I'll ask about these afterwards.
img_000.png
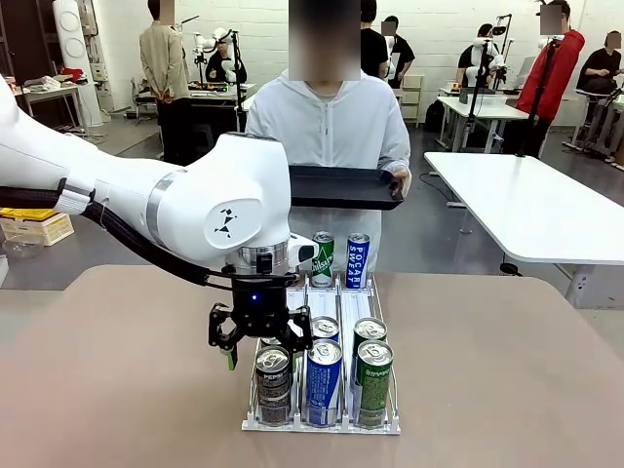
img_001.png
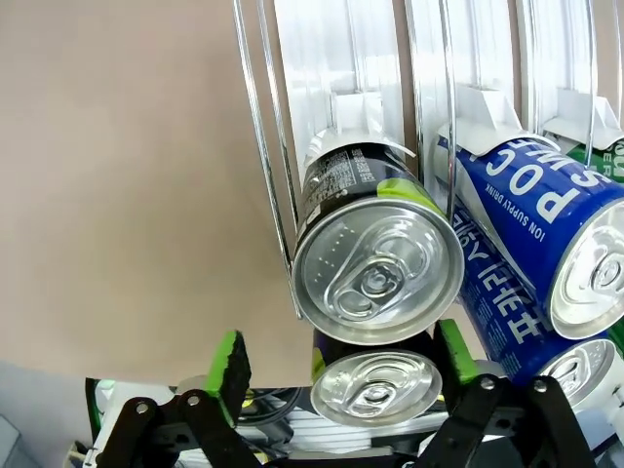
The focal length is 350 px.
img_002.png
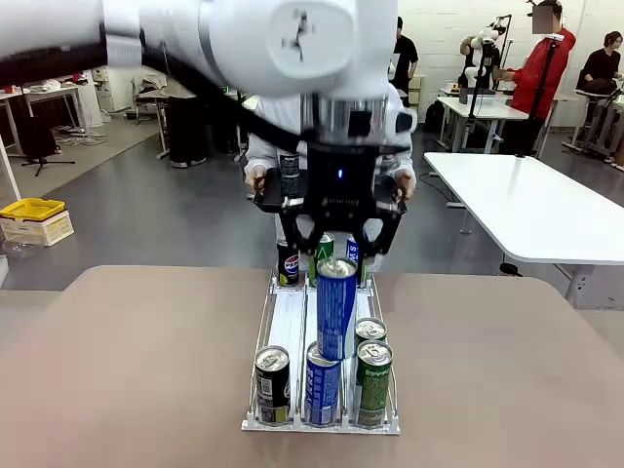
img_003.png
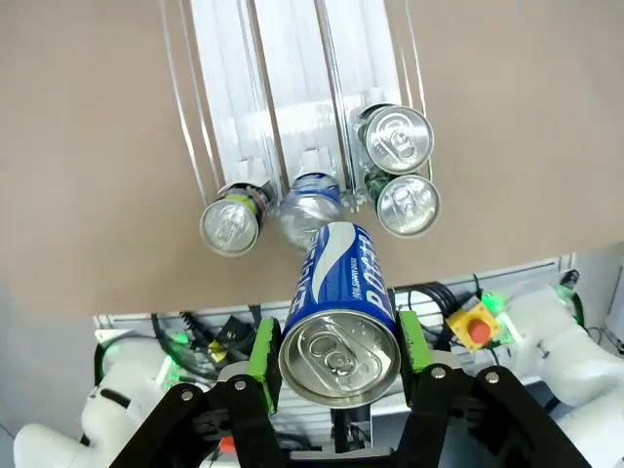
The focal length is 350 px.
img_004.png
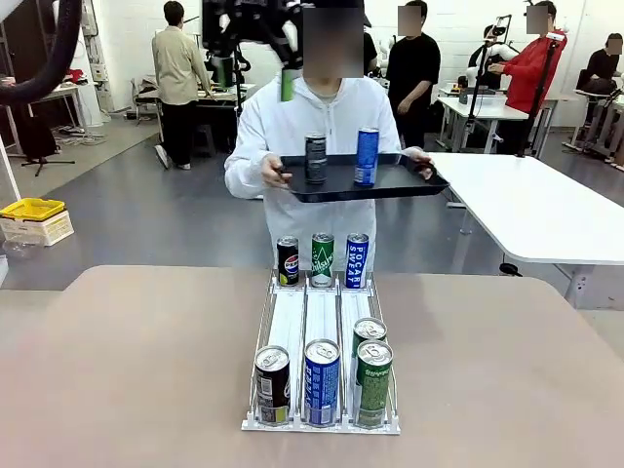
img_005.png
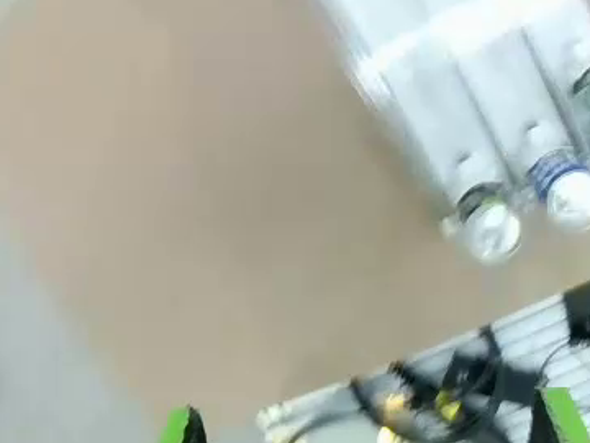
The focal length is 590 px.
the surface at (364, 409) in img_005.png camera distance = 85.6 cm
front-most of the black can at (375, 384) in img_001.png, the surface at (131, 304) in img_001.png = the black can at (375, 384) in img_001.png
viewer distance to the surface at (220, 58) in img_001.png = 18.1 cm
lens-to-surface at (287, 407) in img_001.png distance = 50.7 cm
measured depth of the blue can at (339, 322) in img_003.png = 13.1 cm
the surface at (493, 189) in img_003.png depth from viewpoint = 40.4 cm
